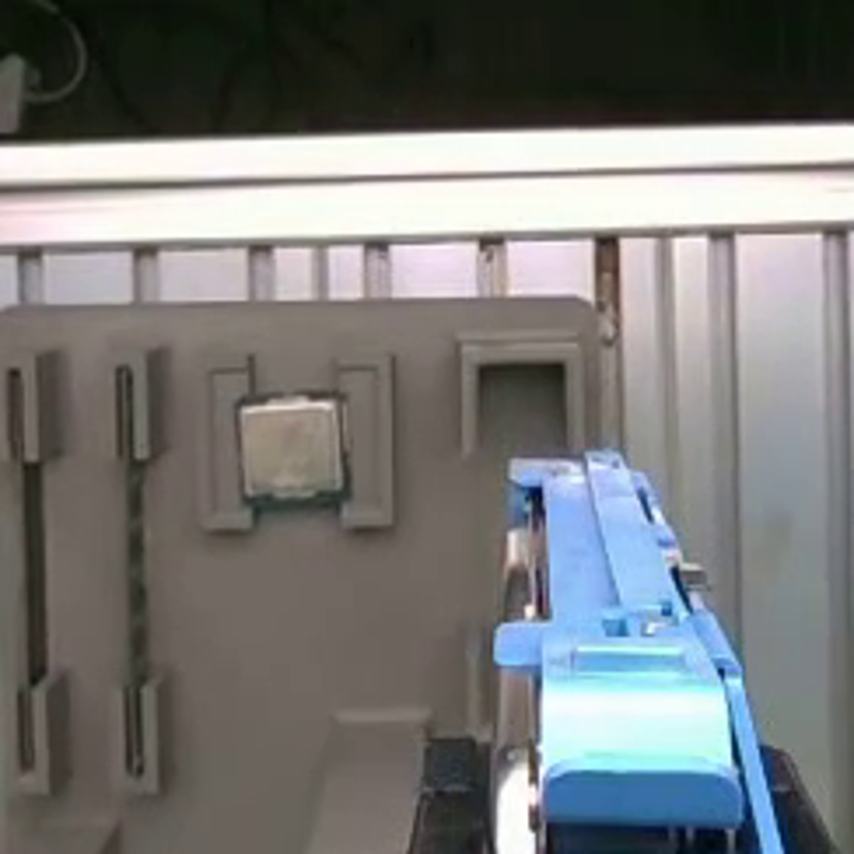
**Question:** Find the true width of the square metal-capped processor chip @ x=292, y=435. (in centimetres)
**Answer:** 3.5 cm.

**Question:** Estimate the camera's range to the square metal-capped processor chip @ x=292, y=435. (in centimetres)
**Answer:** 45.9 cm.

